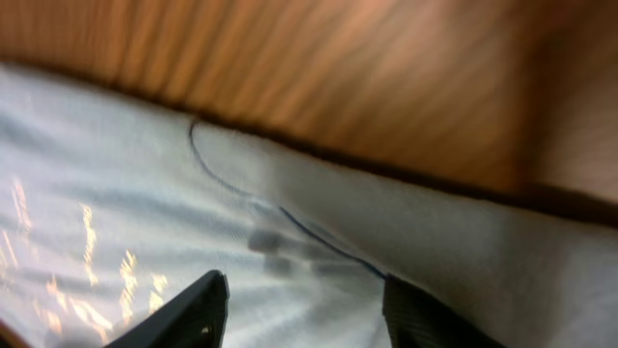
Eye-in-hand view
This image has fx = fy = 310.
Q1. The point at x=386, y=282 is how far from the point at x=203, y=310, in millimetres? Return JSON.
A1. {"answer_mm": 54}

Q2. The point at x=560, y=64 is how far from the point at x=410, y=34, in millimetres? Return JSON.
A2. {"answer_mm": 28}

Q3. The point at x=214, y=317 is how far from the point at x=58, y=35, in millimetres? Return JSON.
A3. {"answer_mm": 112}

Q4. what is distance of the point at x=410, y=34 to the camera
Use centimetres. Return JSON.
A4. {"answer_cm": 6.5}

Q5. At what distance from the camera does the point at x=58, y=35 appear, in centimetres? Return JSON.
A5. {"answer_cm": 11.1}

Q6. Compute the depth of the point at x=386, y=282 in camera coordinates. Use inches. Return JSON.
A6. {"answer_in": 3.8}

